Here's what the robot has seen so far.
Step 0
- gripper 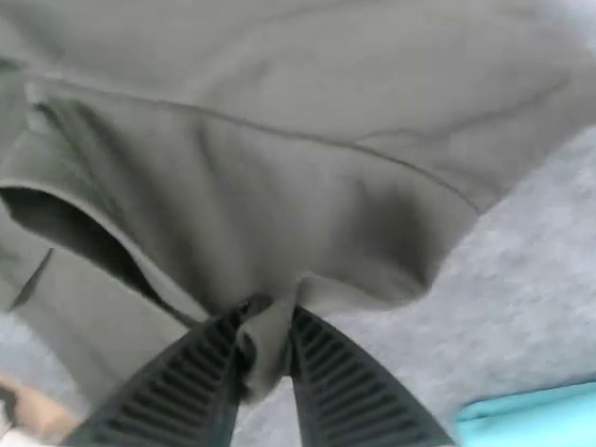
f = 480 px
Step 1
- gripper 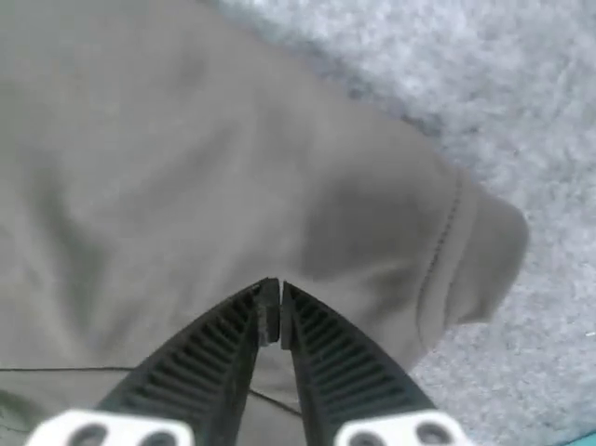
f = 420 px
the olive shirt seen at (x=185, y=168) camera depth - 14 centimeters.
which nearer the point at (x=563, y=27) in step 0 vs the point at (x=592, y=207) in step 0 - The point at (x=563, y=27) in step 0.
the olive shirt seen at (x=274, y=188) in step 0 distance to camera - 19 centimeters.
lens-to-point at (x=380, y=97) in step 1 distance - 14 centimeters.
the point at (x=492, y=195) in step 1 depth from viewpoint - 15 centimeters.
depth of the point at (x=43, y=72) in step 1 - 13 centimeters.
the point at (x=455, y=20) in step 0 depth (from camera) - 17 centimeters.
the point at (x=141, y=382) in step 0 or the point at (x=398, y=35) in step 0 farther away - The point at (x=398, y=35) in step 0.
